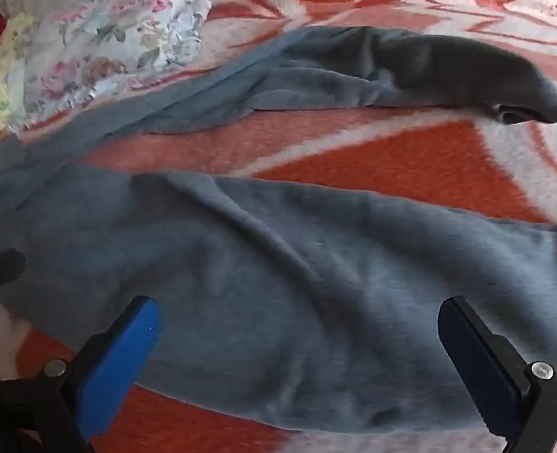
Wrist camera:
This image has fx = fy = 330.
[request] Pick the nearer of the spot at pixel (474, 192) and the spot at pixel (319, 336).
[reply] the spot at pixel (319, 336)
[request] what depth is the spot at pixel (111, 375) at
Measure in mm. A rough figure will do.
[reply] 76 mm
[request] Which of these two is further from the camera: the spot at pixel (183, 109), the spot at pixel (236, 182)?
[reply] the spot at pixel (183, 109)
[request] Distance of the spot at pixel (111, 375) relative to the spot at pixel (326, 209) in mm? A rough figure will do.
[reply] 161 mm
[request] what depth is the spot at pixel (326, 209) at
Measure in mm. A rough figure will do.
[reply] 209 mm
